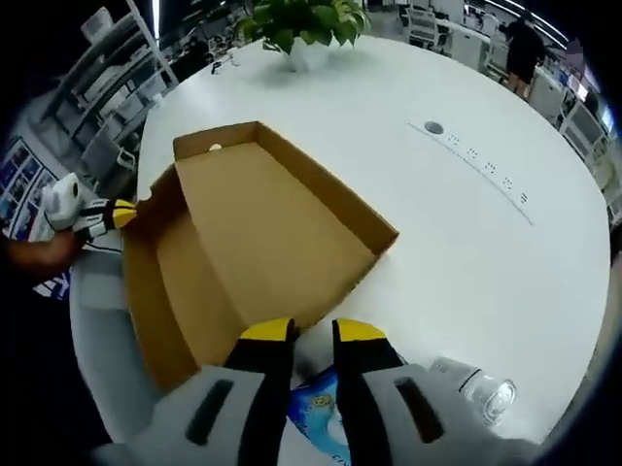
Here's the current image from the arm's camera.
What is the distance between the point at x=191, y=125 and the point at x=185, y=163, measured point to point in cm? ~38.2 centimeters
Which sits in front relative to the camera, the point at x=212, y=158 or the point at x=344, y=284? The point at x=344, y=284 is in front.
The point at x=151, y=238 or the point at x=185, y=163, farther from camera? I'd go with the point at x=151, y=238.
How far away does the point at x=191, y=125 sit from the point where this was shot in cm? It's 50.5 centimeters away.
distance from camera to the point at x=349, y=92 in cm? Its depth is about 39.1 centimeters.
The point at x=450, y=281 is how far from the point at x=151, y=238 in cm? Around 48.3 centimeters, point to point.
